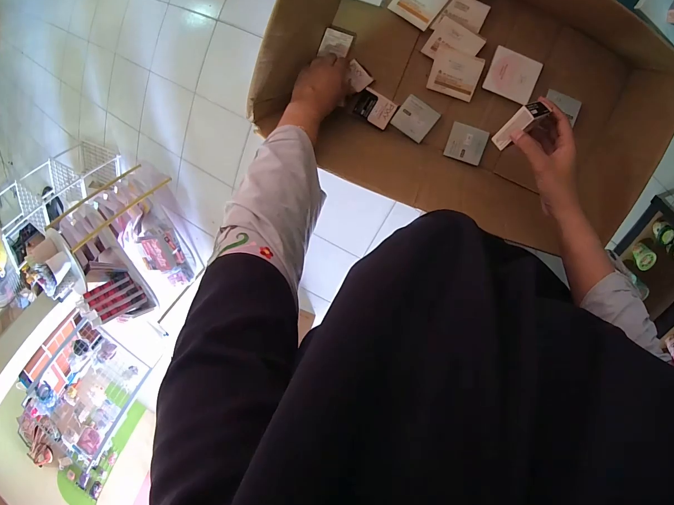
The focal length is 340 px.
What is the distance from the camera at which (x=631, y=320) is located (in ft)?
0.839

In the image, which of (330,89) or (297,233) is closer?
(297,233)

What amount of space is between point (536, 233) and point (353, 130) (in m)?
0.343

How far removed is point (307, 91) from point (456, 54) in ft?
0.797

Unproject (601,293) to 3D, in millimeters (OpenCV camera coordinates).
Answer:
(271, 47, 278)

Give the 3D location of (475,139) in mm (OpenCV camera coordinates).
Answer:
(235, -197, 535)

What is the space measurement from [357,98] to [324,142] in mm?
125

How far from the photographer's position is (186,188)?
4.682 ft

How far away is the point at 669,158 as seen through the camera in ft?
2.414

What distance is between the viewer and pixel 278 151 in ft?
1.271

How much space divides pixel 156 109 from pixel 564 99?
4.857ft

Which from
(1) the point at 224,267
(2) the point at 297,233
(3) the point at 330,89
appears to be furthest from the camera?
(3) the point at 330,89

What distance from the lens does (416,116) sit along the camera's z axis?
542mm

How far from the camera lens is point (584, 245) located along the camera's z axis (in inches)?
11.82

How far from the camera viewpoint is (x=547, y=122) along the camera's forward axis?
341 mm

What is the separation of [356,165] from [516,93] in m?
0.287

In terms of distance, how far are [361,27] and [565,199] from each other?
43.9 cm

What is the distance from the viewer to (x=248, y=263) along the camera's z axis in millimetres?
290

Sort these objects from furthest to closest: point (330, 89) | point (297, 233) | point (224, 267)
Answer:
point (330, 89) > point (297, 233) > point (224, 267)

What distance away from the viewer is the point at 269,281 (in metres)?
0.288

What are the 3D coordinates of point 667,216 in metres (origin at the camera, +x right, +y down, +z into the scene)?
(1.094, -0.108, 0.748)
